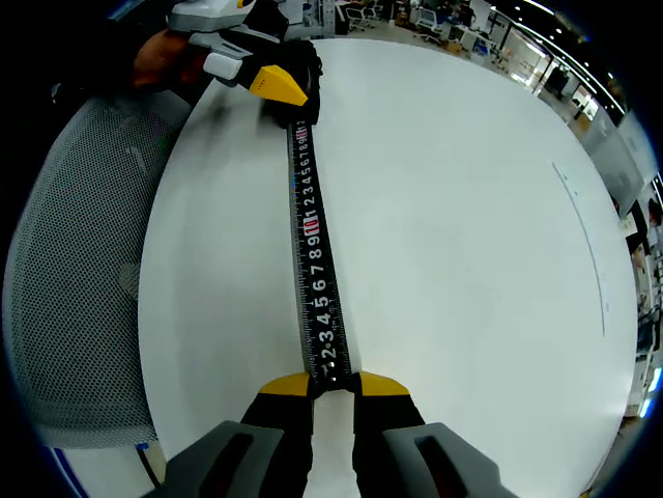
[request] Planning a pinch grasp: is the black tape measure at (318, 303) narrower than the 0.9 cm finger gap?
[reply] no
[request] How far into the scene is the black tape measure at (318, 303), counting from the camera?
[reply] Approximately 11.9 cm.
